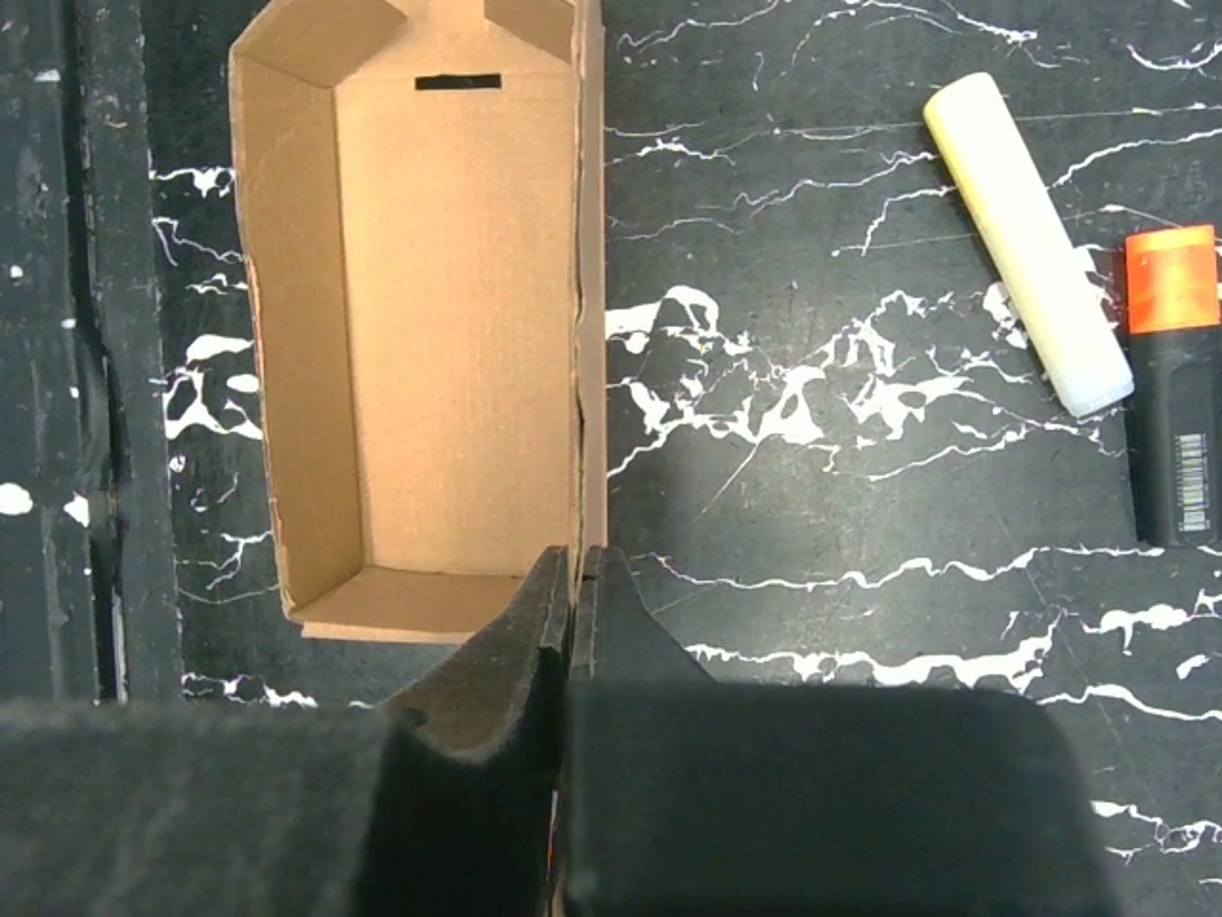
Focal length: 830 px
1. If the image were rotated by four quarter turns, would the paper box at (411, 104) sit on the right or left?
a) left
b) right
a)
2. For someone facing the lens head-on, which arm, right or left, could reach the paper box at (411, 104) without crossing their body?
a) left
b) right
b)
